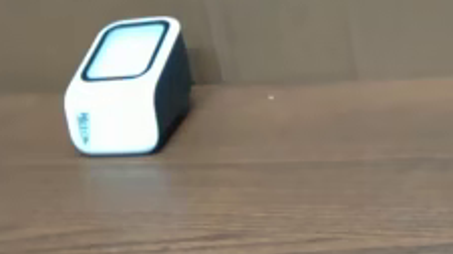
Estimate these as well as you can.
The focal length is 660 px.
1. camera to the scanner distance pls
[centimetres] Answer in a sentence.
Relative to the camera, the scanner sits at a depth of 56.7cm.
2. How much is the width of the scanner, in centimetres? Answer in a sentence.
The breadth of the scanner is about 11.4cm.
